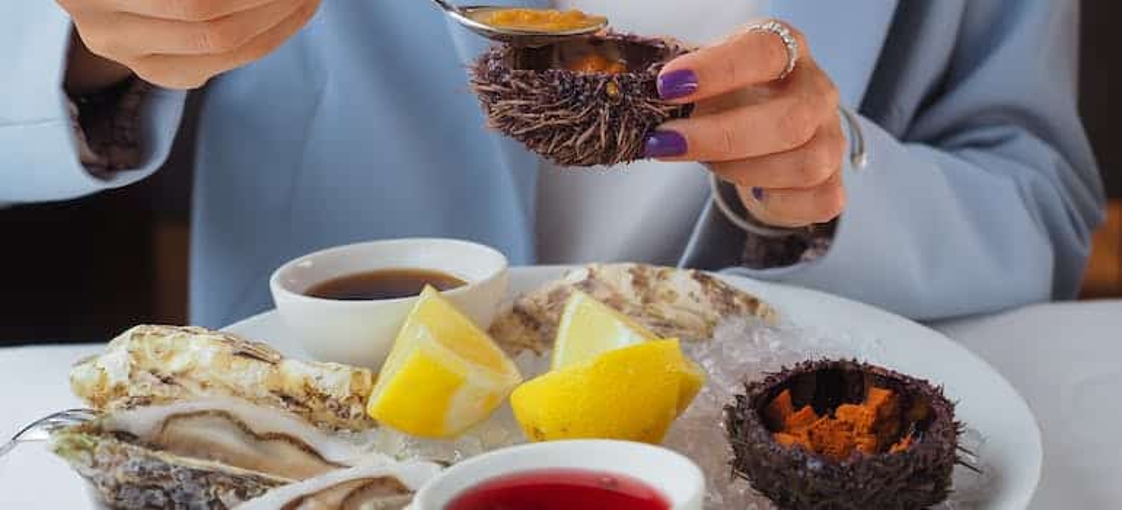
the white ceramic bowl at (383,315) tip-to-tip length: 0.084 m
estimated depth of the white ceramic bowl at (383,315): 0.697 m
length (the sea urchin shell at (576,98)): 0.074 m
